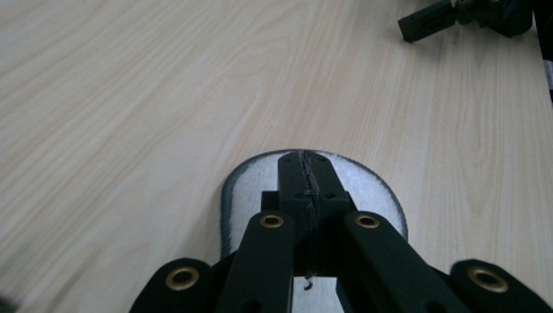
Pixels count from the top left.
<question>Let me know the depth of point x=488, y=189.
A) 18.8 cm
B) 10.7 cm</question>
<answer>A</answer>
<question>Assess if point x=326, y=175 is at a larger distance from the camera than point x=37, y=30.
A) Yes
B) No</question>
<answer>B</answer>
<question>Given point x=26, y=144 and point x=481, y=286, return the one farther from the camera.
A) point x=26, y=144
B) point x=481, y=286</question>
<answer>A</answer>
<question>whats closer to the camera point x=487, y=163 or point x=72, y=148
A) point x=72, y=148
B) point x=487, y=163</question>
<answer>A</answer>
<question>how far between point x=326, y=175 and point x=26, y=144
A) 16.4 cm
B) 7.6 cm</question>
<answer>A</answer>
<question>What is the true 3D distance from point x=488, y=189 to point x=487, y=163?
A) 4.8 cm
B) 2.2 cm</question>
<answer>B</answer>
